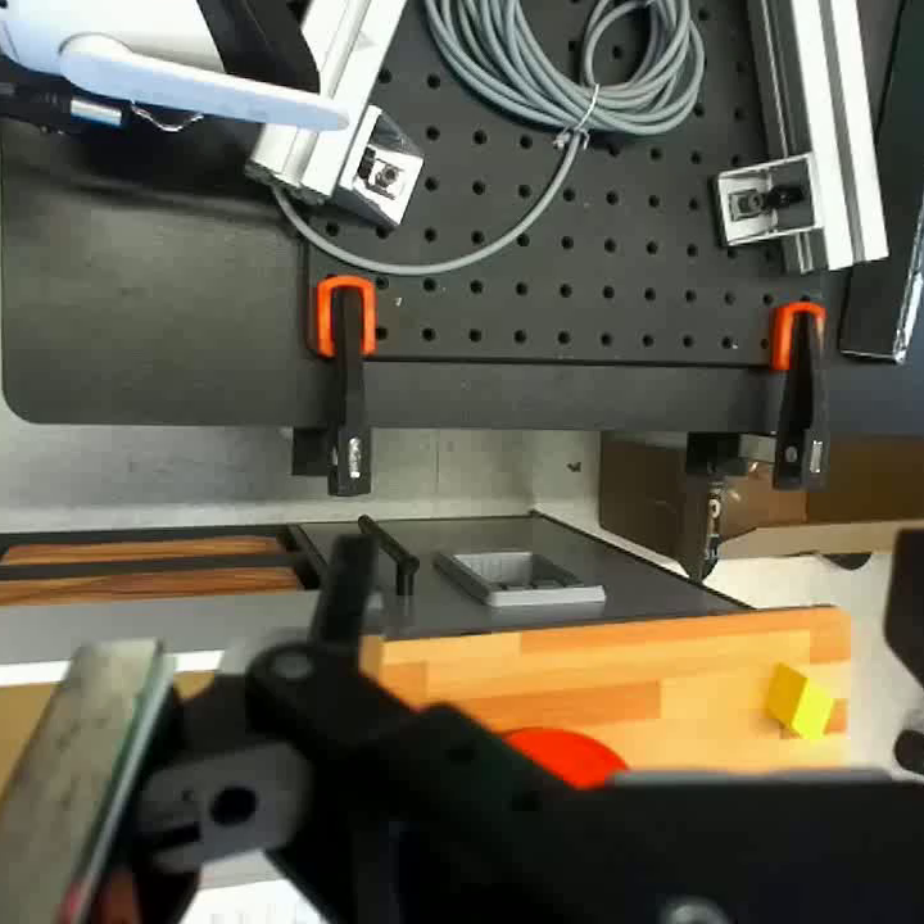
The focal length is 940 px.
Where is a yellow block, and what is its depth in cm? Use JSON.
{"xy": [797, 701], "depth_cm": 74.9}
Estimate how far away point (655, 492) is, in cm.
119.1
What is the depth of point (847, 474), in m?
1.253
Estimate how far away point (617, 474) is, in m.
1.306
